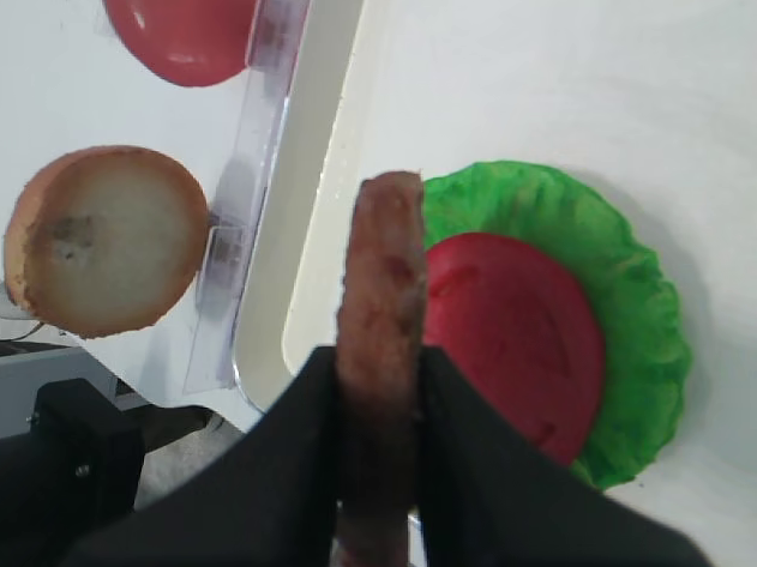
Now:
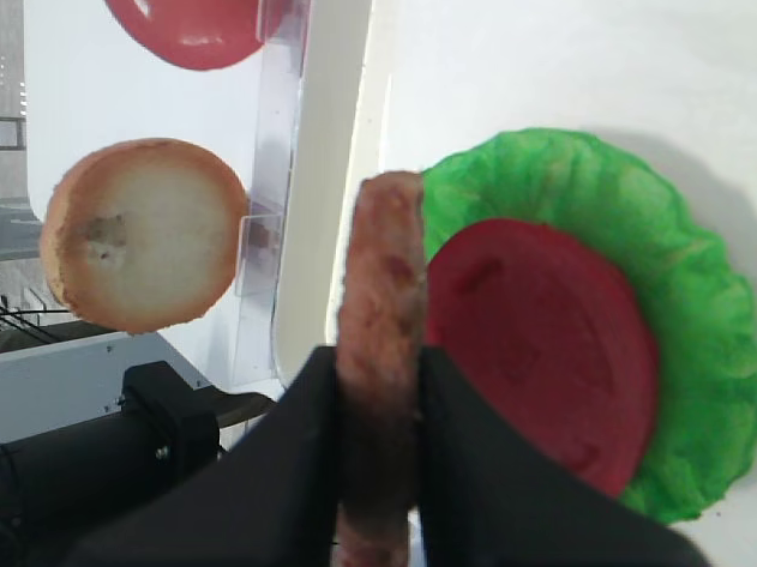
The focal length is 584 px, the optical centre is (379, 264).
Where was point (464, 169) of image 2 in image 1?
[442, 191]
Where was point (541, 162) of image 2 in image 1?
[512, 188]
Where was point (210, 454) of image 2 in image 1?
[133, 473]
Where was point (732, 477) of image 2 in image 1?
[660, 444]
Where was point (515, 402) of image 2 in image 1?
[482, 391]
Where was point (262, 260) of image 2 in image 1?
[217, 272]
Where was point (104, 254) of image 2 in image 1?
[70, 254]
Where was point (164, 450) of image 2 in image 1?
[85, 468]
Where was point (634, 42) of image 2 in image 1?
[582, 100]
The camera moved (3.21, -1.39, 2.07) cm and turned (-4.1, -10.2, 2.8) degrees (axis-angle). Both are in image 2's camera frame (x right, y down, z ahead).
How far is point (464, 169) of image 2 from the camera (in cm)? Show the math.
Match in image 1: (442, 191)
Lens distortion: small
With the camera's turn undone = (442, 191) rotated by (4.1, 10.2, -2.8) degrees = (547, 139)
Shift in x = 547 − 464 = 83 px
Pixels from centre = 547 − 379 = 168 px
Depth = (focal length × move right − pixels from centre × move ahead) / shift = (584 × 3.21 − 168 × 2.07) / 83 = (1874.64 − 347.76) / 83 = 1526.88 / 83 = 18.4 cm
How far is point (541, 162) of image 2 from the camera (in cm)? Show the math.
Match in image 1: (512, 188)
Lens distortion: small
With the camera's turn undone = (512, 188) rotated by (4.1, 10.2, -2.8) degrees = (624, 130)
Shift in x = 624 − 541 = 83 px
Pixels from centre = 624 − 379 = 245 px
Depth = (focal length × move right − pixels from centre × move ahead) / shift = (584 × 3.21 − 245 × 2.07) / 83 = (1874.64 − 507.15) / 83 = 1367.49 / 83 = 16.5 cm
